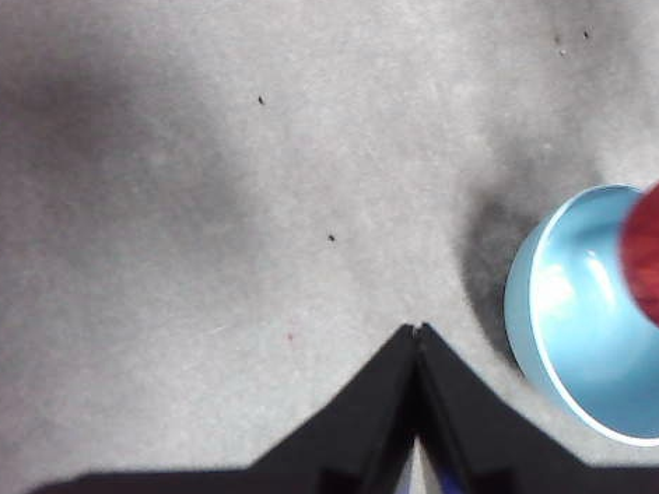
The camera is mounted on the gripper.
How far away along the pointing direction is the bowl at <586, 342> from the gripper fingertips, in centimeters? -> About 19.3 centimeters.
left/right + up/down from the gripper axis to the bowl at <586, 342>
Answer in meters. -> Move 0.092 meters right and 0.113 meters down.
